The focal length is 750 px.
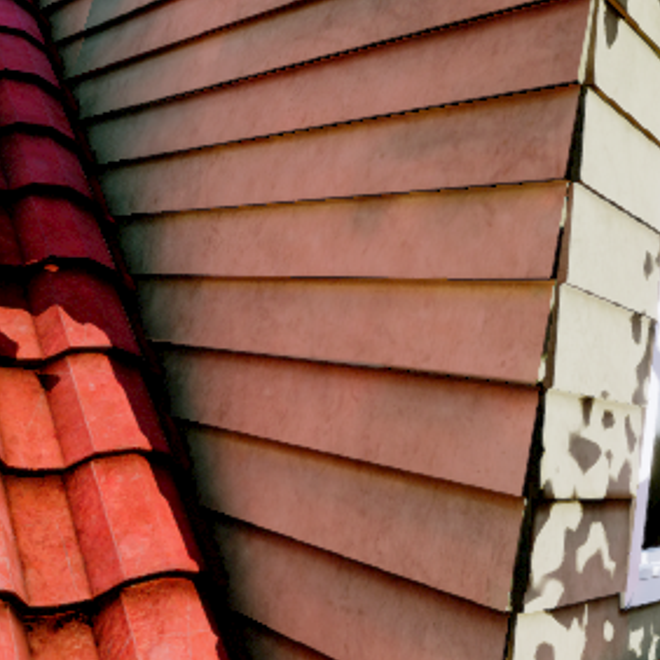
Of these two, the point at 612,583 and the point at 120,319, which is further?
the point at 120,319

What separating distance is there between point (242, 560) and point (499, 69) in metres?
1.60

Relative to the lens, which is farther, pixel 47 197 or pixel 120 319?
pixel 47 197

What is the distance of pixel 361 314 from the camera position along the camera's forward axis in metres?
2.16

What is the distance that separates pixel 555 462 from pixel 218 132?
186 centimetres

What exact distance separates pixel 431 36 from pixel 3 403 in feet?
5.41

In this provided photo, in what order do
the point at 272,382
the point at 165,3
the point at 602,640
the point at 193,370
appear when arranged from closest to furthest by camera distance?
the point at 602,640, the point at 272,382, the point at 193,370, the point at 165,3

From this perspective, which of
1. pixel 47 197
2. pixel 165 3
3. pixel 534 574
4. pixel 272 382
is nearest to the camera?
pixel 534 574

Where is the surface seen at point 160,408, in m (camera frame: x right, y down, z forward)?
(-0.55, 0.26, 2.80)

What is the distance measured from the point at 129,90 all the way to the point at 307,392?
1951mm

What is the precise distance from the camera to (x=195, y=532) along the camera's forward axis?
248cm

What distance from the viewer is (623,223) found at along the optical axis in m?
1.87

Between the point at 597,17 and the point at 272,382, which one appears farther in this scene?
the point at 272,382

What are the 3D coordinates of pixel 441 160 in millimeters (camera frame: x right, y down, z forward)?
(313, -468, 2024)

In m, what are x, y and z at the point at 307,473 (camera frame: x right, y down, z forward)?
(-0.04, 0.41, 2.22)

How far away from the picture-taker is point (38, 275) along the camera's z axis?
9.49ft

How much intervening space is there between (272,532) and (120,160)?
1905 millimetres

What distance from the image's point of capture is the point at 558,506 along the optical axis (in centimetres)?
173

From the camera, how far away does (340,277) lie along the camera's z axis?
2259 mm

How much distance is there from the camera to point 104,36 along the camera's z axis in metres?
3.89

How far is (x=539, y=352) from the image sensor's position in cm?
168

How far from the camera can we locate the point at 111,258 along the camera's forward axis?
3108 millimetres

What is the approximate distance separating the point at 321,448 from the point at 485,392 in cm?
58
